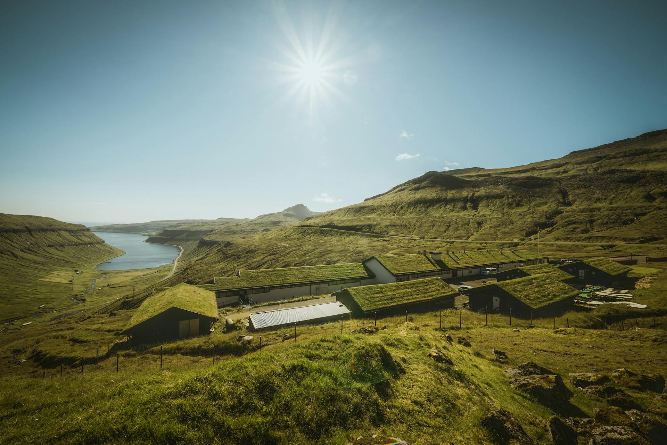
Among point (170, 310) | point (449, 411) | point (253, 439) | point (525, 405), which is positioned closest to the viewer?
point (253, 439)

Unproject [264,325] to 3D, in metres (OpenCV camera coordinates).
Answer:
(-8.73, 12.99, 31.12)

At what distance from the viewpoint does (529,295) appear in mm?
36969

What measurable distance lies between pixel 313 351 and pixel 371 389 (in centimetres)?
375

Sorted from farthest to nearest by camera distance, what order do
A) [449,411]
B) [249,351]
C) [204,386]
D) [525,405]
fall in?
[249,351] → [525,405] → [449,411] → [204,386]

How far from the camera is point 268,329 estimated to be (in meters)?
30.6

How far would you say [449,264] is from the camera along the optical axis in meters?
61.3

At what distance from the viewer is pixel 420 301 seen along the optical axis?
3781 cm

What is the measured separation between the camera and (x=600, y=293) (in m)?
43.9

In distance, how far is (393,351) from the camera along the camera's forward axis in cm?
1574

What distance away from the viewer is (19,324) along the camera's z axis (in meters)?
79.2

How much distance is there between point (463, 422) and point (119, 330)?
150 ft

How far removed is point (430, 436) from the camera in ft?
34.3

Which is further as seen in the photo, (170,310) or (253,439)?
(170,310)

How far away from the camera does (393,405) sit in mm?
11625

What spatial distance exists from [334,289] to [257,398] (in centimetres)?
4277

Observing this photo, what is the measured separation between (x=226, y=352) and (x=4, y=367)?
27.8 m

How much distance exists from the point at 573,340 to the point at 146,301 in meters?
59.1

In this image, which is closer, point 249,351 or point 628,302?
point 249,351

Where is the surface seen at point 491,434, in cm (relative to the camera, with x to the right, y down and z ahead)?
(706, 949, 1107)

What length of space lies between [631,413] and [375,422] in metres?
15.3

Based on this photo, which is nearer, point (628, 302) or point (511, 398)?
point (511, 398)

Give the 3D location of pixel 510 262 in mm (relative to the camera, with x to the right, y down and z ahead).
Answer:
(49059, 10977, 68500)
